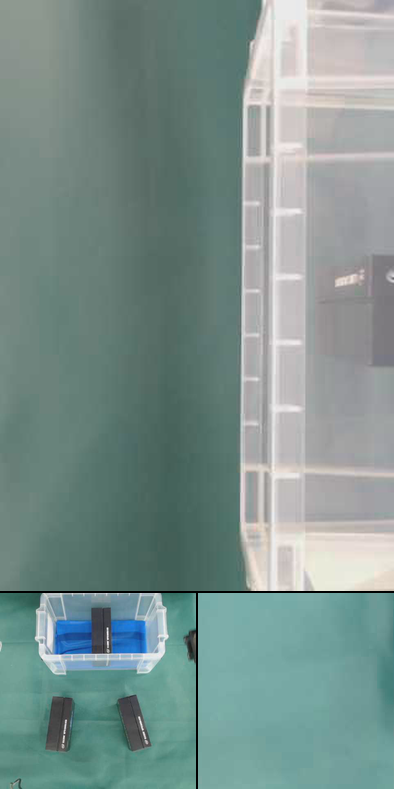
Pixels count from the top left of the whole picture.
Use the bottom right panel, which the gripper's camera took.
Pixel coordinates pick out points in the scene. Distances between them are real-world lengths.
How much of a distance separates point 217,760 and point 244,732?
0.030m

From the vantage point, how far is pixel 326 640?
42.4cm

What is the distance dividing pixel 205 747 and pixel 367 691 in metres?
0.122

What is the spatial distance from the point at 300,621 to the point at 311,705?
62mm

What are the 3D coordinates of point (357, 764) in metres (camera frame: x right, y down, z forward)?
(0.046, 0.055, 0.468)

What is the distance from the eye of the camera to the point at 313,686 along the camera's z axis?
1.436 ft

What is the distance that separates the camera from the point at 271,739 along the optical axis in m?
0.452

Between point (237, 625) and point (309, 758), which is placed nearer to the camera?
point (237, 625)

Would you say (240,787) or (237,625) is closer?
(237,625)

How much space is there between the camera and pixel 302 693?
0.439 meters

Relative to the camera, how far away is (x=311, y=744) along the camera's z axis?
0.457 m

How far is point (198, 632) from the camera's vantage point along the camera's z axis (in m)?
0.412

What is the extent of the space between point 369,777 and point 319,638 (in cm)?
11.9

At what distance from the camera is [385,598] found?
16.38 inches

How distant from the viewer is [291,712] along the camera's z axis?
445mm

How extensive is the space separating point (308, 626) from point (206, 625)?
6.6 centimetres

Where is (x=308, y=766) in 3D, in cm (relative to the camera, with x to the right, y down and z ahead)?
(0.9, 5.6, 46.5)

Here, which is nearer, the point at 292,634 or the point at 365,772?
the point at 292,634

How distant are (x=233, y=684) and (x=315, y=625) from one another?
69 mm

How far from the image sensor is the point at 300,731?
452 millimetres

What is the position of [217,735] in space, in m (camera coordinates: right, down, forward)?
(-0.056, 0.032, 0.446)
